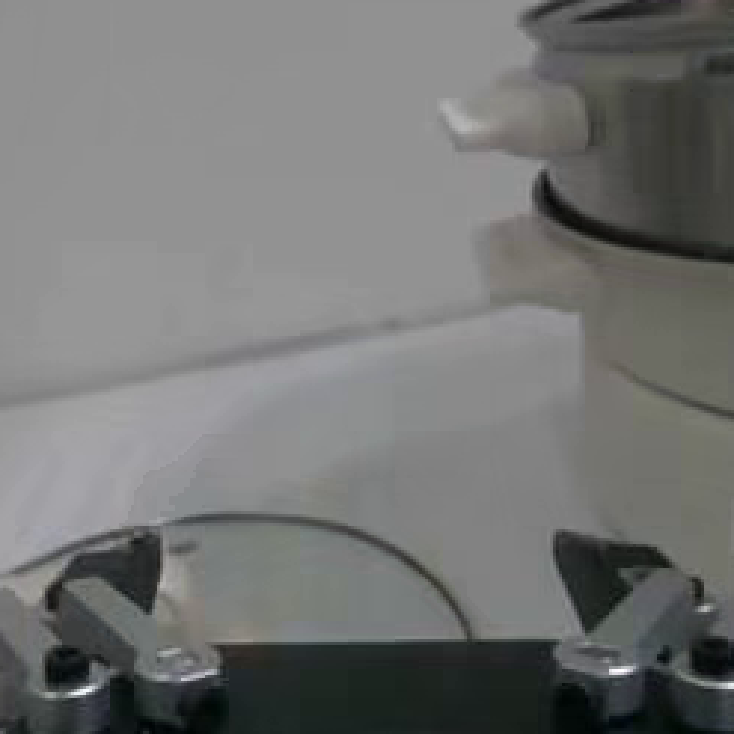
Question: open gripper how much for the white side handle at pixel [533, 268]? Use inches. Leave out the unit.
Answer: 1.3

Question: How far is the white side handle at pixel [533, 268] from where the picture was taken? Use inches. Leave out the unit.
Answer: 14.7

